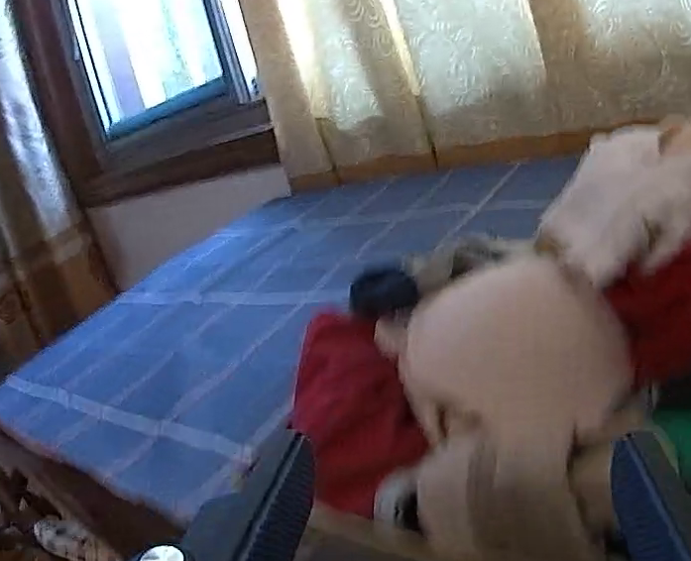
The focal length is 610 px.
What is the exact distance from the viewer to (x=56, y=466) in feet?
1.392

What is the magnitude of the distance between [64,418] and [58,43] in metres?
1.231

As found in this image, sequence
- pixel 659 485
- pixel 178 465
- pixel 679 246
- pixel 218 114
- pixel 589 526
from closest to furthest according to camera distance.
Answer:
1. pixel 659 485
2. pixel 589 526
3. pixel 679 246
4. pixel 178 465
5. pixel 218 114

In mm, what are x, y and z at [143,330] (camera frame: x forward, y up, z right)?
(606, -50, -210)

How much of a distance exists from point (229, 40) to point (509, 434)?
0.990 metres

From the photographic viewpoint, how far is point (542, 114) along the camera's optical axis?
0.676m

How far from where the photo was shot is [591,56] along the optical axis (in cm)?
60.4

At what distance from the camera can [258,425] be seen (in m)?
0.374

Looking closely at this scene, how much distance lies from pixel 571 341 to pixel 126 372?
41.2cm

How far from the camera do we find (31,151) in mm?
1336

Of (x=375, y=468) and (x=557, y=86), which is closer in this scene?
(x=375, y=468)

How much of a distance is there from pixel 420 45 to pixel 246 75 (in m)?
0.444

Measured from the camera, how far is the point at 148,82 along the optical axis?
1.268m

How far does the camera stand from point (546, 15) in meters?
0.603

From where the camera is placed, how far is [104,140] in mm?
1411

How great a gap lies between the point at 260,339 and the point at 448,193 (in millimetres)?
306

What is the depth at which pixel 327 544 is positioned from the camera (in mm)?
255

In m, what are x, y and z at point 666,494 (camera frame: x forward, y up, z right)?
(0.083, -0.035, 0.050)

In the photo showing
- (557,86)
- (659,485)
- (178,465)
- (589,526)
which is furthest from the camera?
(557,86)

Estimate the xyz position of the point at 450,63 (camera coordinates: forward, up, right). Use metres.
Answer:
(0.703, 0.264, 0.121)

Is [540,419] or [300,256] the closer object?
[540,419]

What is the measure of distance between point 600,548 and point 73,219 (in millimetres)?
1510

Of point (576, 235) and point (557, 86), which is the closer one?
point (576, 235)
